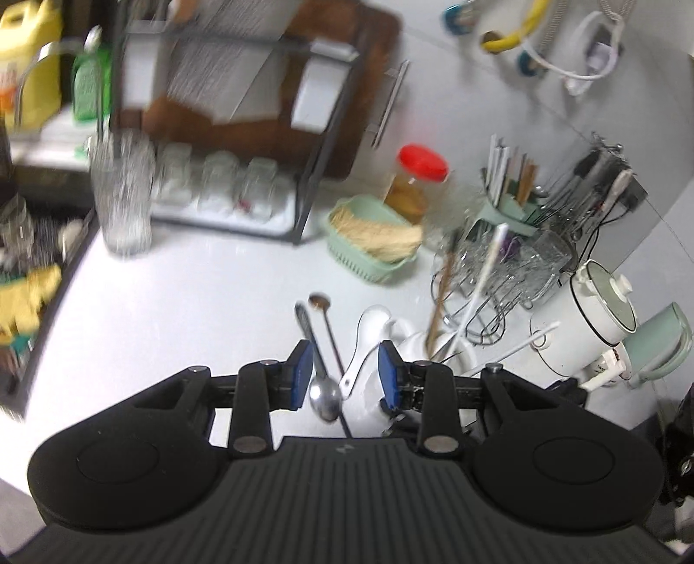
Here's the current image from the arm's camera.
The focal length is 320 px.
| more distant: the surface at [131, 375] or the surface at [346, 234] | surface at [346, 234] |
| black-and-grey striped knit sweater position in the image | Black-and-grey striped knit sweater not found |
